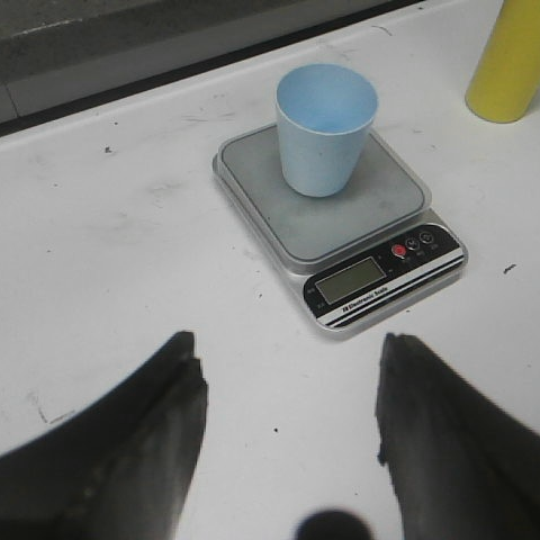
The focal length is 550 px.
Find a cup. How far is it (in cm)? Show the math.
Position in the image: (326, 104)
Edge pixels: (326, 64), (326, 196)
Size in pixels = 196 - 64 = 132 px
True size: about 9.9 cm
Distance = focal length * true size / size in pixels = 550 * 9.9 / 132 = 41.2 cm
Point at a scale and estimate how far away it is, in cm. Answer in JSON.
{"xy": [367, 250], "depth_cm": 43.8}
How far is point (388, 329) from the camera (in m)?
0.426
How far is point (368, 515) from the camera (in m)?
0.349
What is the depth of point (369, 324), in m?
0.425
